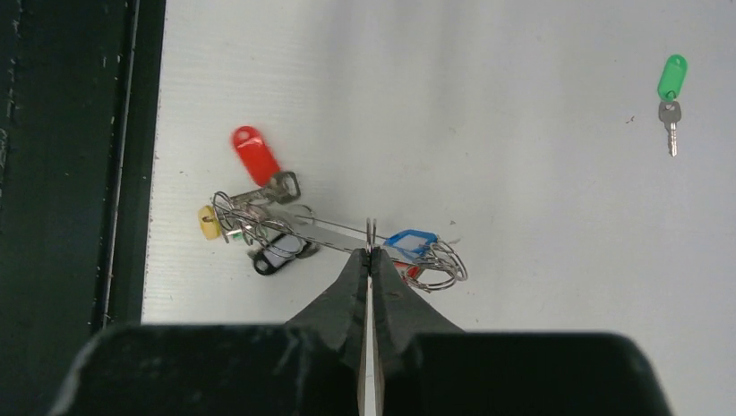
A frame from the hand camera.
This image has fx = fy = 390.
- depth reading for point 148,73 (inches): 11
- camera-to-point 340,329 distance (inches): 3
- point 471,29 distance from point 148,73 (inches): 10
